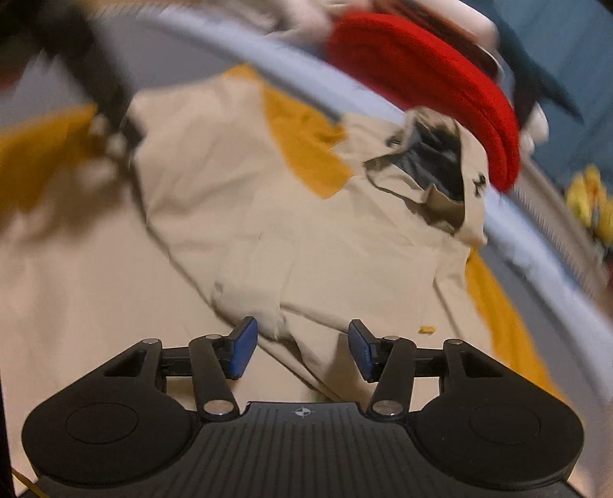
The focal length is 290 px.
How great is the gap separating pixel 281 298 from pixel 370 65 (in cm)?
64.0

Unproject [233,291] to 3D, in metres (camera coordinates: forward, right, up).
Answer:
(0.182, -0.046, -0.021)

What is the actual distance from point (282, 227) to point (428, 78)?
1.778 feet

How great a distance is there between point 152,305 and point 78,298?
0.049 m

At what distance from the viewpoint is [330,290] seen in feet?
0.670

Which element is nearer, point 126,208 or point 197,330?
point 197,330

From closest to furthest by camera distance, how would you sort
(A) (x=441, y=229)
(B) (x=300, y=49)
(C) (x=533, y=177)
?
(A) (x=441, y=229)
(B) (x=300, y=49)
(C) (x=533, y=177)

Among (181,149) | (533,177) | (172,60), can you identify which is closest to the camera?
(181,149)

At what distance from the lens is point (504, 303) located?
0.333 meters

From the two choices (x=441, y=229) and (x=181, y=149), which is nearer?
(x=181, y=149)

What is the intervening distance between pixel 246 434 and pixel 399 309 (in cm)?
18.5

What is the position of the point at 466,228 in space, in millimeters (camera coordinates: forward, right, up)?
(310, 199, 37)

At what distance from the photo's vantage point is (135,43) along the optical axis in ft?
1.325

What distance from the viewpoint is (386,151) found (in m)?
0.358

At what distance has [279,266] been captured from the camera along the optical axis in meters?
0.208

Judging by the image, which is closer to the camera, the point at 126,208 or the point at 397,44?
the point at 126,208

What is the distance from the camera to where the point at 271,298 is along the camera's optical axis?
7.32 inches

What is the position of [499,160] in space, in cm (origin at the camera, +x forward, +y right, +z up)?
(50.3, 43.6, 22.0)

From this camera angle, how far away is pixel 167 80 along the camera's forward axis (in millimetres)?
344

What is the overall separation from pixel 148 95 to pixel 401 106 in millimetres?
540

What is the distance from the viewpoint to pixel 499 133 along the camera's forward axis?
475 millimetres

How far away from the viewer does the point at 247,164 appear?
0.864 feet

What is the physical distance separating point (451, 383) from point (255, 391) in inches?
4.60
